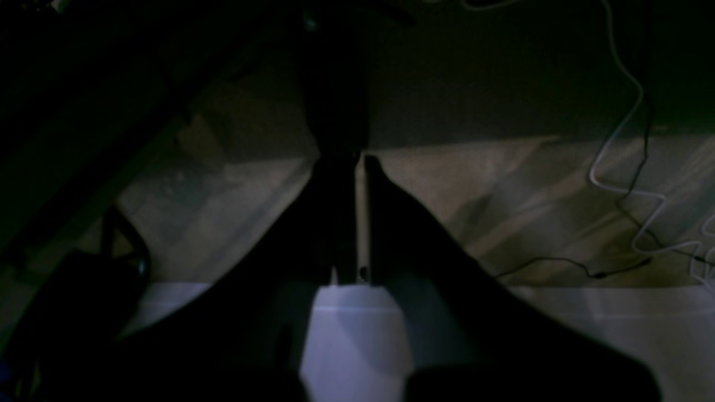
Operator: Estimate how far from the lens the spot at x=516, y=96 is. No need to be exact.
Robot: 23 in.
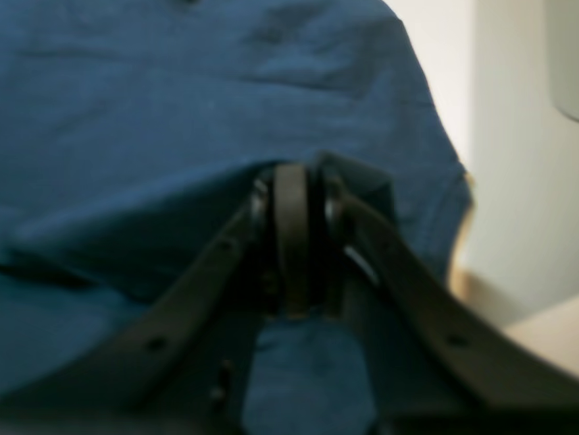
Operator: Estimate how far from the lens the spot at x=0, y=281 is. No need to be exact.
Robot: 8 in.
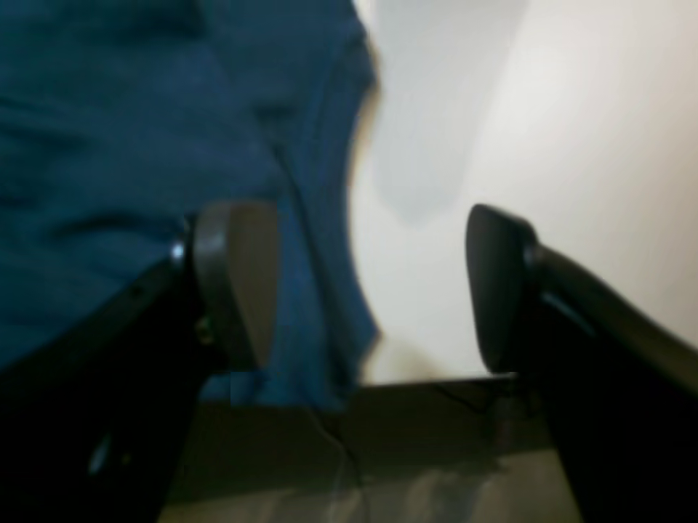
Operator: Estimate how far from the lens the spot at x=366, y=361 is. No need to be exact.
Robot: 9 in.
